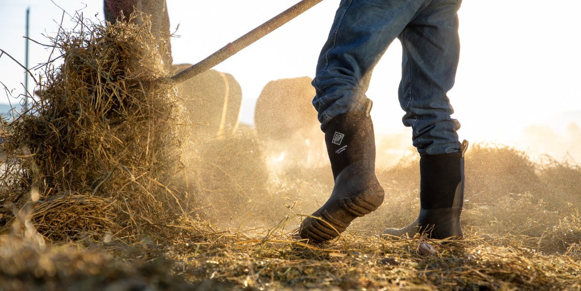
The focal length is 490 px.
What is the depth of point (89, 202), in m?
1.538
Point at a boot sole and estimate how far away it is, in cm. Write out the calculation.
Position in the image: (340, 216)
Edges: (301, 236), (383, 192)
Size in the image = √((383 − 301)² + (236 − 192)²) = 93 px
Real size ≈ 28.5 cm
Distance = focal length × real size ÷ size in the image = 490 × 28.5 ÷ 93 = 150.2 cm
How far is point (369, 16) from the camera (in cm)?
153.5
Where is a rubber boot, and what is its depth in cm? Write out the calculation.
Position in the image: (346, 177)
Edges: (330, 239), (363, 112)
Size in the image = √((363 − 330)² + (239 − 112)²) = 131 px
Real size ≈ 40.7 cm
Distance = focal length × real size ÷ size in the image = 490 × 40.7 ÷ 131 = 152.2 cm
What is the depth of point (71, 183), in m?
1.688
